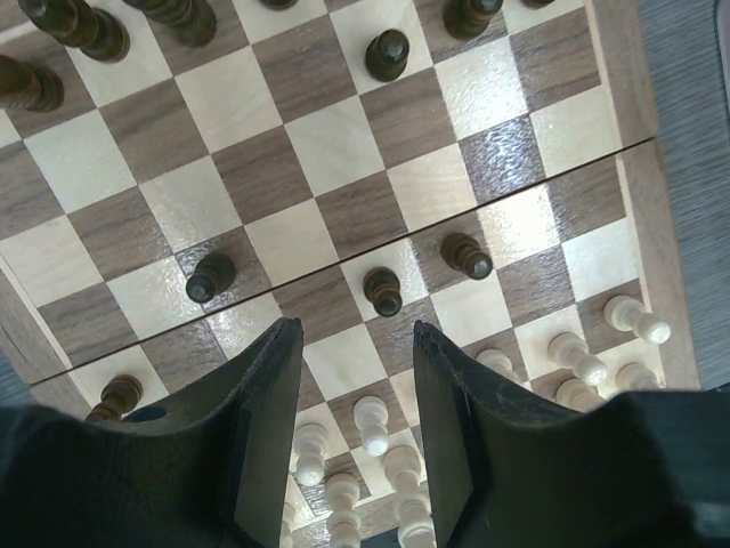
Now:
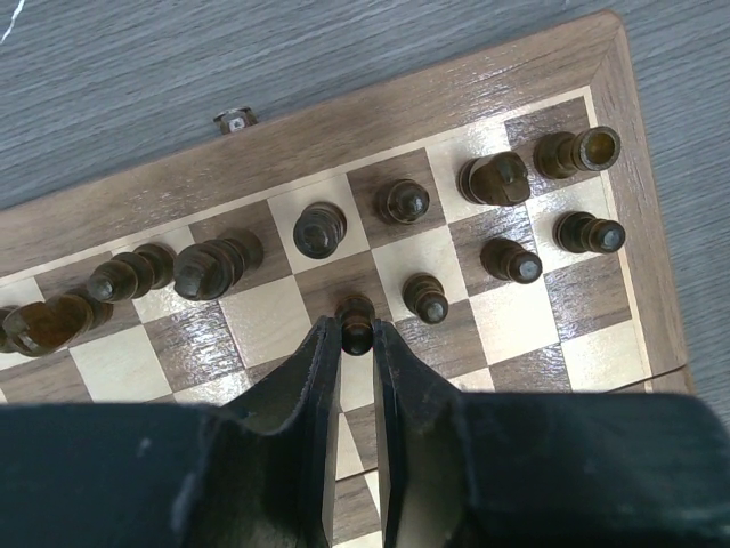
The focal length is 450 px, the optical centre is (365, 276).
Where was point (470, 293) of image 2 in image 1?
[435, 61]
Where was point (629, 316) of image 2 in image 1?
[597, 82]
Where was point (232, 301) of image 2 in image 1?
[189, 79]
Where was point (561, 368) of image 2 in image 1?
[531, 142]
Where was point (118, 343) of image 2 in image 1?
[74, 131]
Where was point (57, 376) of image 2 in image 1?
[14, 171]
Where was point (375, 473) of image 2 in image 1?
[351, 262]
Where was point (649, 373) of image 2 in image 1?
[620, 145]
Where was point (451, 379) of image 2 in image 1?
[420, 157]
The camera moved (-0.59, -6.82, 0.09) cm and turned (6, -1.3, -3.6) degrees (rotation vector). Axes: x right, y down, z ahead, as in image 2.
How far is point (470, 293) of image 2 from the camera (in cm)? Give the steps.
Match in image 1: (435, 61)
Lens distortion: small
Without the rotation = (435, 61) rotated by (-6, 1.3, 3.6) degrees = (454, 120)
Parallax in y = 120 - 293 = -173 px
Pixels from centre = 120 - 276 = -156 px
Depth = (focal length * move down - pixels from centre * move ahead) / parallax = (450 * (-6.82) - (-156) * 0.09) / (-173) = (-3069 - (-14.04)) / (-173) = -3054.96 / (-173) = 17.7 cm
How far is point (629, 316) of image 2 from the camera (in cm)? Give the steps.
Match in image 1: (597, 82)
Lens distortion: small
Without the rotation = (597, 82) rotated by (-6, 1.3, 3.6) degrees = (611, 148)
Parallax in y = 148 - 316 = -168 px
Pixels from centre = 148 - 276 = -128 px
Depth = (focal length * move down - pixels from centre * move ahead) / parallax = (450 * (-6.82) - (-128) * 0.09) / (-168) = (-3069 - (-11.52)) / (-168) = -3057.48 / (-168) = 18.2 cm
